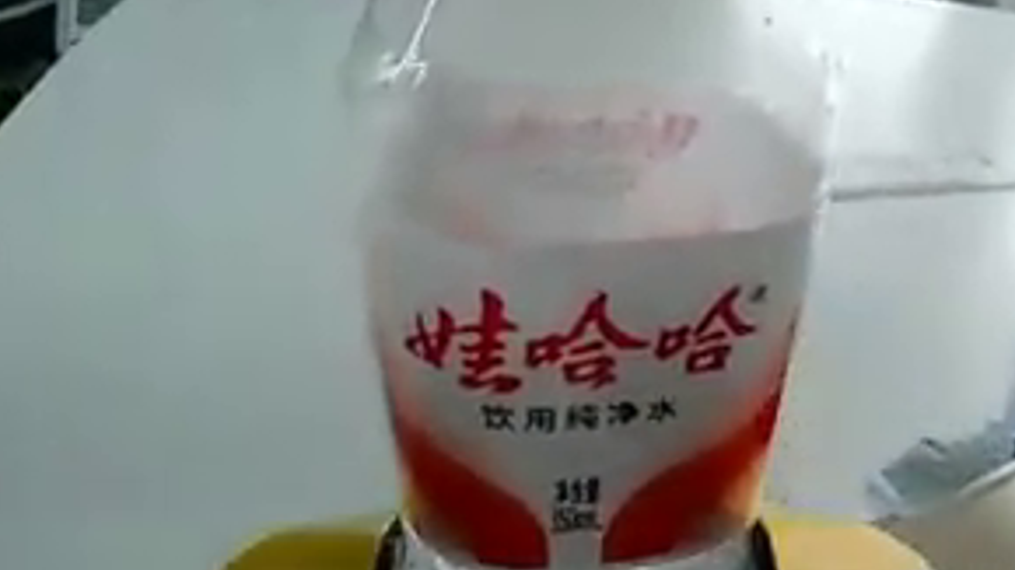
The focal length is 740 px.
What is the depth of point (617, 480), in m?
0.078
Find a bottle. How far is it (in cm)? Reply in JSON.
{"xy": [586, 64], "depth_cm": 6.4}
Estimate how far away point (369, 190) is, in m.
0.071
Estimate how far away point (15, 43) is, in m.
1.890
